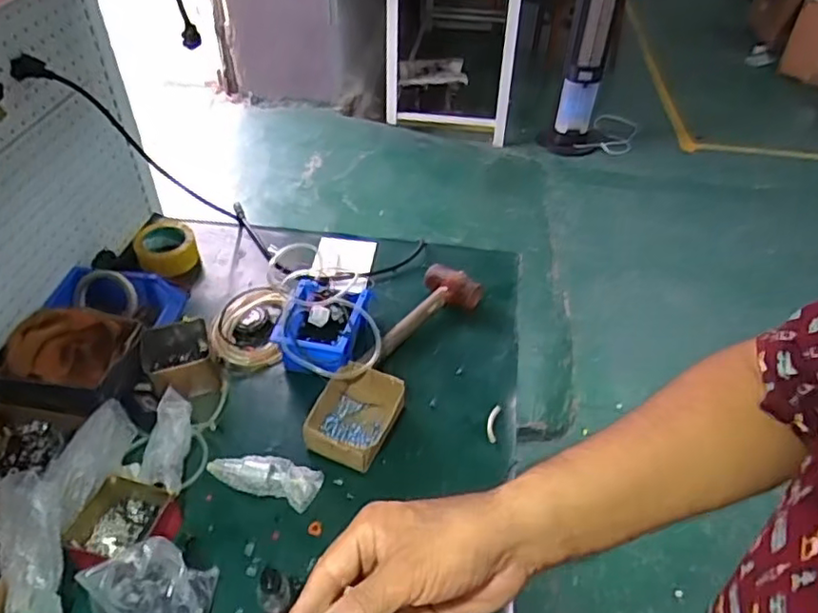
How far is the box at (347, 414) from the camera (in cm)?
86.9
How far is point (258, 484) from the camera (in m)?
0.803
